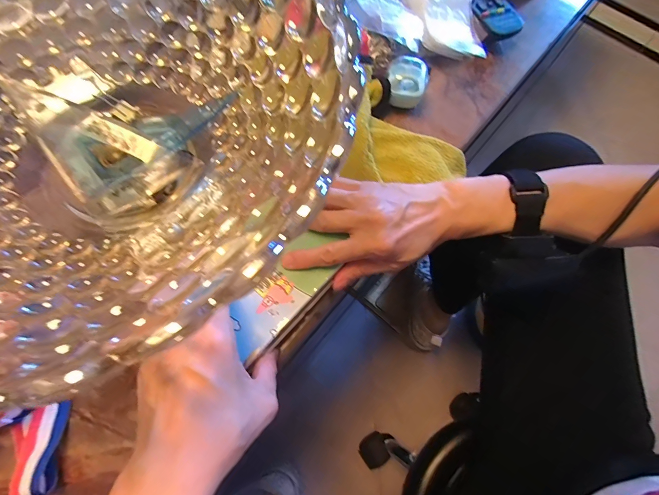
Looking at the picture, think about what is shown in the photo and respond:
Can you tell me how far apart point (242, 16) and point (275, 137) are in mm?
91

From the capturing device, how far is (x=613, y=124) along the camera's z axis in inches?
42.42

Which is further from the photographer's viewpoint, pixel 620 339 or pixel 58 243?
pixel 620 339

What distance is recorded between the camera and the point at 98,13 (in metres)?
0.22

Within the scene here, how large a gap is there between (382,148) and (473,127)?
12.4 centimetres

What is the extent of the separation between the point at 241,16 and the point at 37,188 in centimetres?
16.9

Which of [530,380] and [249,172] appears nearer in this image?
[249,172]

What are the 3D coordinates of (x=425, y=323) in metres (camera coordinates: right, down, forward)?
(0.178, 0.142, 0.608)

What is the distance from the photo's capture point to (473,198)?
0.26 metres

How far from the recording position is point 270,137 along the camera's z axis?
0.19 metres

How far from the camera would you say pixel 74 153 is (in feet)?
0.65

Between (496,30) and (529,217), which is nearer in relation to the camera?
(529,217)

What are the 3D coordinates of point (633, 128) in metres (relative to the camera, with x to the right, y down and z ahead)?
(0.988, -0.388, 1.062)

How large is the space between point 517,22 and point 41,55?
18.47 inches

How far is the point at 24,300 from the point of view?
6.06 inches

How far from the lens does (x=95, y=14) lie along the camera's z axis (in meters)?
0.22

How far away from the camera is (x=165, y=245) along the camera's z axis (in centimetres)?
17.9

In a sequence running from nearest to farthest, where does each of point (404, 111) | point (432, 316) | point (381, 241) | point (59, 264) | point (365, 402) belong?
point (59, 264)
point (381, 241)
point (404, 111)
point (432, 316)
point (365, 402)

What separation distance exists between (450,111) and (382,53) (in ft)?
0.34

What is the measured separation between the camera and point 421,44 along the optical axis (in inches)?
14.43

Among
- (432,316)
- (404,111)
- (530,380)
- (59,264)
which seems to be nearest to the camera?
(59,264)

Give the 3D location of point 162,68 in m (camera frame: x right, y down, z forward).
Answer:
(-0.118, -0.127, 0.231)

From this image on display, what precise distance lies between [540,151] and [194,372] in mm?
386
